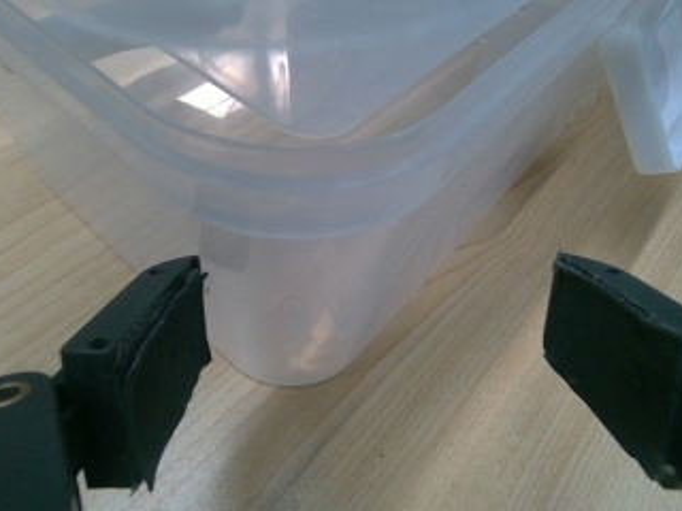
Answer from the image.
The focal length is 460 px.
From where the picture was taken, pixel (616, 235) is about 0.200 m away.
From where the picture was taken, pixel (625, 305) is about 0.076 m away.
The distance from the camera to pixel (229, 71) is 0.243 m.
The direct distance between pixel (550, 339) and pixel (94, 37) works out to 0.270 m.
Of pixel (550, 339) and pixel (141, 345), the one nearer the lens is pixel (141, 345).
